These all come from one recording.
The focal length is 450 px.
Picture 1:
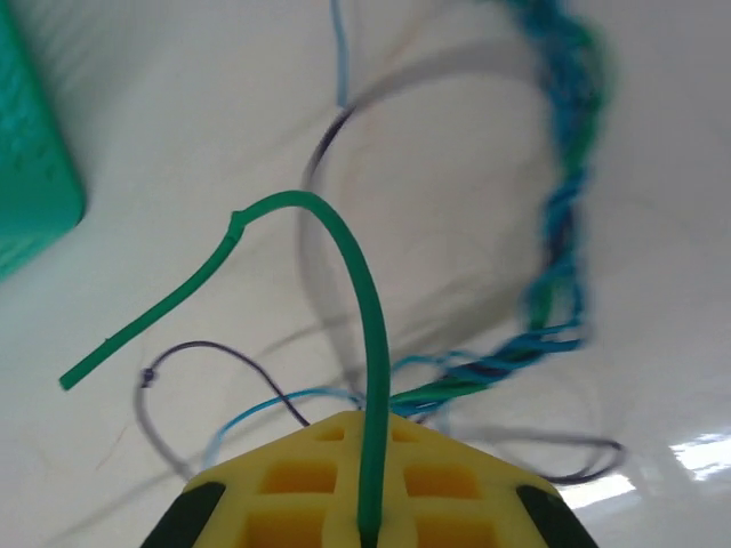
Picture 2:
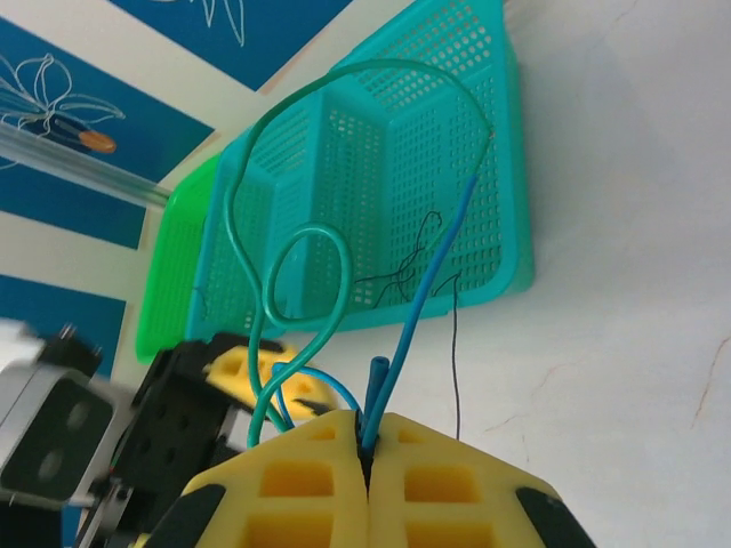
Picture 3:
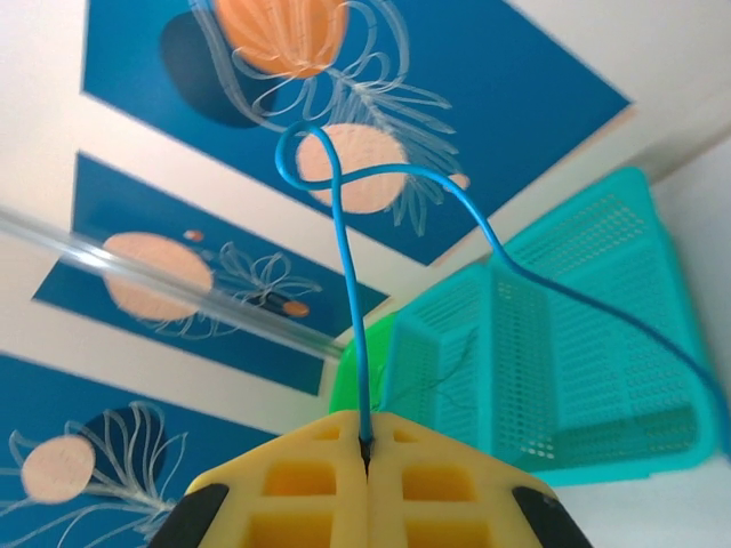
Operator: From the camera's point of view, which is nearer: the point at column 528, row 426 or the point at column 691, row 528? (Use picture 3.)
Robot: I'd say the point at column 691, row 528.
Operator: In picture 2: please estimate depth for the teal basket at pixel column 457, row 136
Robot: The depth is 52.4cm.
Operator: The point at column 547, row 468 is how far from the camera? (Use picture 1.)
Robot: 15.1cm.
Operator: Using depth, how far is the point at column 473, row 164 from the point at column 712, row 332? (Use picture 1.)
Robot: They're about 8.9cm apart.
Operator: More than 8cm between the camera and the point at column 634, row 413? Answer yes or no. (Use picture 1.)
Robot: Yes
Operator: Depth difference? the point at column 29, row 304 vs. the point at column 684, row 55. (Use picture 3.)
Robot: The point at column 29, row 304 is 34.4cm farther back.
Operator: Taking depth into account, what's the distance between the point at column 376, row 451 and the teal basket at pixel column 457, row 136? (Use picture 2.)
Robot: Best guess: 50.1cm.
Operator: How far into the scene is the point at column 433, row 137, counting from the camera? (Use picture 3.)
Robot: Estimated at 61.7cm.
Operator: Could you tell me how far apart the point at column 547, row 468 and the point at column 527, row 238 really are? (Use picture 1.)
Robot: About 7.8cm apart.
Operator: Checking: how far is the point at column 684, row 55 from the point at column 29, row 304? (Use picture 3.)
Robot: That's roughly 108.5cm.
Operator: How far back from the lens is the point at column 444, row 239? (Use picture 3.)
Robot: 77.5cm.
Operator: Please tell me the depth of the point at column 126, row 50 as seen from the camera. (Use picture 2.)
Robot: Maybe 61.6cm.
